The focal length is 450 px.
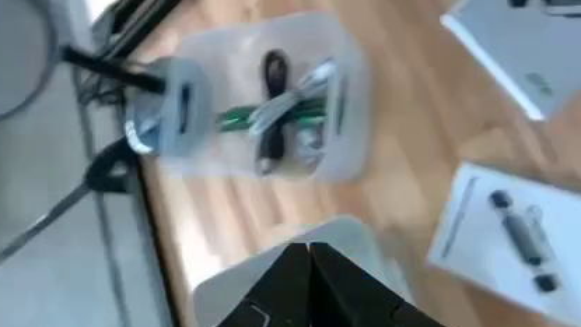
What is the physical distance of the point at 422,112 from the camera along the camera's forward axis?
0.388m

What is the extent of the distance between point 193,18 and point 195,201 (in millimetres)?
229

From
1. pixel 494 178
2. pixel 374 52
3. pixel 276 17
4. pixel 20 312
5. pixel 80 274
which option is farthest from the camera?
pixel 20 312

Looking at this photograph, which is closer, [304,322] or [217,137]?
[304,322]

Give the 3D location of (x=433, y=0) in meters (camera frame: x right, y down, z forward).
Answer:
(0.120, -0.138, 0.395)

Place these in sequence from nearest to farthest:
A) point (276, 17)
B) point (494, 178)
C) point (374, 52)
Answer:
point (494, 178)
point (374, 52)
point (276, 17)

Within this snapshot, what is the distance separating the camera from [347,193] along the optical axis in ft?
1.373

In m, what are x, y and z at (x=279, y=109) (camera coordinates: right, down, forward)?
(-0.011, -0.048, 0.415)

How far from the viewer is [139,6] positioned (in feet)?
2.060

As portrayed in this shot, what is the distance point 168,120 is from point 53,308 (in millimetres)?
2308

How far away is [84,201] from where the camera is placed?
224.4cm

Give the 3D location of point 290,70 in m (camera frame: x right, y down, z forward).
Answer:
(0.000, -0.084, 0.418)

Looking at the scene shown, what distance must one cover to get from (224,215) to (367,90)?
0.692ft

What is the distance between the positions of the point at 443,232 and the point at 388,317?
301mm

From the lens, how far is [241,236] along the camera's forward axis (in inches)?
19.11

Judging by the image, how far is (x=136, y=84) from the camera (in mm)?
548

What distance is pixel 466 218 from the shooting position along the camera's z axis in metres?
0.340

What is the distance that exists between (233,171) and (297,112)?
11.4cm

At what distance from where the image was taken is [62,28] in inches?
14.07

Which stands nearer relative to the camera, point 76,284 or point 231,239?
point 231,239

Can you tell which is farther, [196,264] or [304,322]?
[196,264]

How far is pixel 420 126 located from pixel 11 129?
305.4 cm

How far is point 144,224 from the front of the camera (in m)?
0.563
